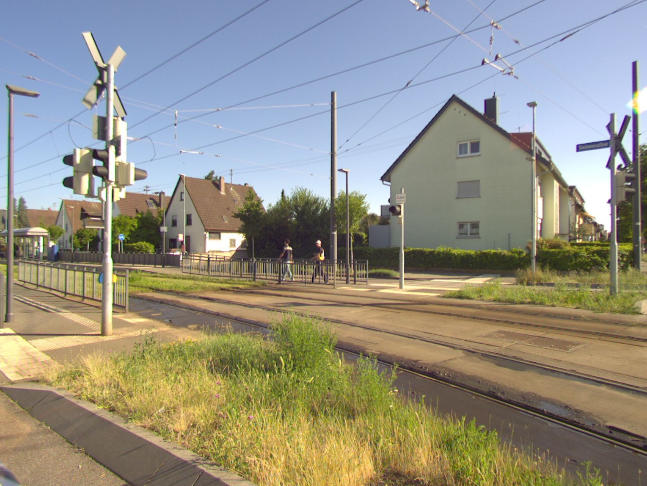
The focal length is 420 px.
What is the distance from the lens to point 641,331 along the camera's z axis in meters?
7.36

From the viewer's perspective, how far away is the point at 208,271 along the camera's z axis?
19502 mm

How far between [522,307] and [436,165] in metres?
21.9

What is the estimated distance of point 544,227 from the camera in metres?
30.5

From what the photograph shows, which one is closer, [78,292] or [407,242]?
[78,292]

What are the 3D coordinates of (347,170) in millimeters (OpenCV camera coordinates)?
(974, -2870, 17146)

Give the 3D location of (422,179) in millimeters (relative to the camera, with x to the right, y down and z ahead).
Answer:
(7326, -4518, 31360)

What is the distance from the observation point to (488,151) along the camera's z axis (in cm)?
2875

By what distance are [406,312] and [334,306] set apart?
203 centimetres

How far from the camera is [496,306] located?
1054 cm

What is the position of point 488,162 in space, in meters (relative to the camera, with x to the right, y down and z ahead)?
(11.14, -5.29, 28.71)

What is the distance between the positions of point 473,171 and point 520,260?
8.89 m

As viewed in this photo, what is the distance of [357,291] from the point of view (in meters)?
14.3

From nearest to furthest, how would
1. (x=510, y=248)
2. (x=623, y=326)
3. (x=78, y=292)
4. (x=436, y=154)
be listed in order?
(x=623, y=326), (x=78, y=292), (x=510, y=248), (x=436, y=154)

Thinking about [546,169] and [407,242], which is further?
[407,242]

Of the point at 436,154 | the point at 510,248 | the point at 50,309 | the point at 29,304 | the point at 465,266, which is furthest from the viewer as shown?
the point at 436,154

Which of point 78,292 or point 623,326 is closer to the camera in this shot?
point 623,326

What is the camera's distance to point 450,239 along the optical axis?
3006cm

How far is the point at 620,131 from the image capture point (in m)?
10.8

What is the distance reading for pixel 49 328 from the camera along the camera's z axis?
7.57 metres

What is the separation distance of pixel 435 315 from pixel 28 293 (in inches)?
490

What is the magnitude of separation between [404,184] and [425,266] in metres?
8.65

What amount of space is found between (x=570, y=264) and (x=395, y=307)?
15.3 meters
